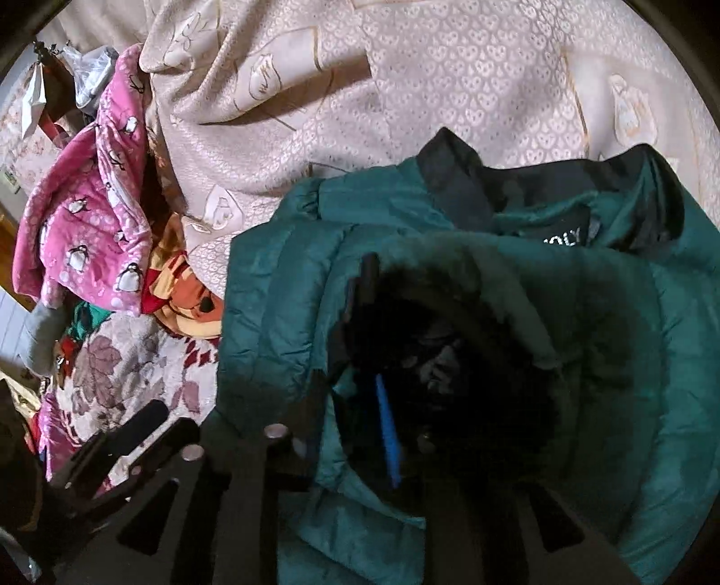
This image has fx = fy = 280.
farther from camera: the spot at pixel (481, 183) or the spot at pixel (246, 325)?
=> The spot at pixel (246, 325).
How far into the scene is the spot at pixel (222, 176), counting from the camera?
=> About 26.2 cm.
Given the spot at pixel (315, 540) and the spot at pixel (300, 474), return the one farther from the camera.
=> The spot at pixel (315, 540).
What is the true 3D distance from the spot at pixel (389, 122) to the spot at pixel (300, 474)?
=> About 20.7 cm.
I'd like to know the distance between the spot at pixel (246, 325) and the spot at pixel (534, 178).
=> About 21.1 cm.
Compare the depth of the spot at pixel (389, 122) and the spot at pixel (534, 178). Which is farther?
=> The spot at pixel (389, 122).
